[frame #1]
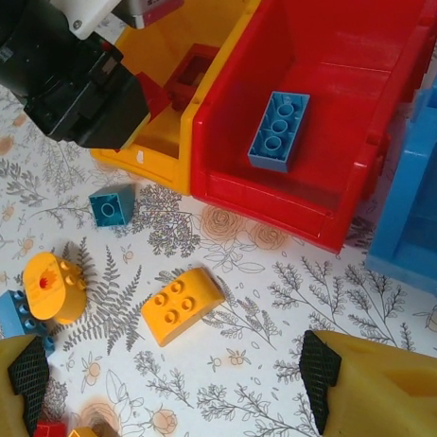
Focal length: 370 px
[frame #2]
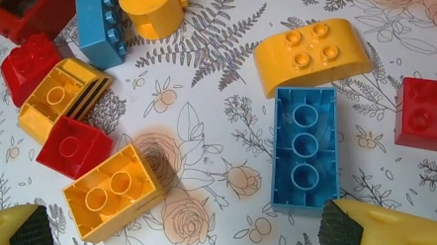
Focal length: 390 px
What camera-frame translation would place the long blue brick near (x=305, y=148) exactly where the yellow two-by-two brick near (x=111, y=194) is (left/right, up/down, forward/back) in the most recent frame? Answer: left by 4.0 inches; down by 1.1 inches; forward by 0.5 inches
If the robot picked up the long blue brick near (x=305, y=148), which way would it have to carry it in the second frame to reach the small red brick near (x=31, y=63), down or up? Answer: up
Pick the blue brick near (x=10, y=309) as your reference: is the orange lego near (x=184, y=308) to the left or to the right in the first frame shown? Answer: right
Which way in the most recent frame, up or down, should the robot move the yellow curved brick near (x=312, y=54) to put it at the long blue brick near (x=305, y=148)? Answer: down
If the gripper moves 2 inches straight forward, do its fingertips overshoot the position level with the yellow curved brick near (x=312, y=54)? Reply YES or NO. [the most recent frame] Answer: NO
